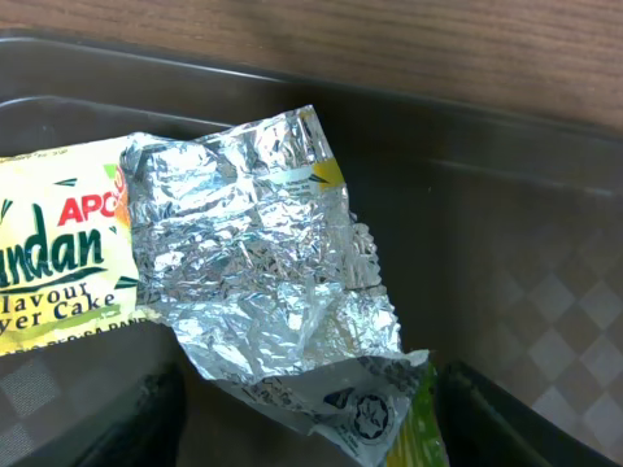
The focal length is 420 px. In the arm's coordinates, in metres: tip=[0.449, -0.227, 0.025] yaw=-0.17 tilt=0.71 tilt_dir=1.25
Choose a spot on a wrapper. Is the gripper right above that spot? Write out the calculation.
Wrapper: at (261, 286)
Where the gripper would land: (302, 383)
Error right in the image ≈ -0.009 m
Error up in the image ≈ 0.024 m
Image right, in the arm's axes = (cos(yaw), sin(yaw)) = (cos(-0.17), sin(-0.17)) = (0.986, -0.169)
Image up, in the arm's axes = (-sin(yaw), cos(yaw)) = (0.169, 0.986)
Move = error right * image right + error up * image up = -0.009 * (0.986, -0.169) + 0.024 * (0.169, 0.986) = (-0.005, 0.025) m
Target = tip + move = (0.449, -0.227) + (-0.005, 0.025) = (0.444, -0.202) m
Distance to move = sqrt((-0.005)^2 + 0.025^2) = 0.025 m
Lined up (within 0.02 m)? 0.025 >= 0.02, so no
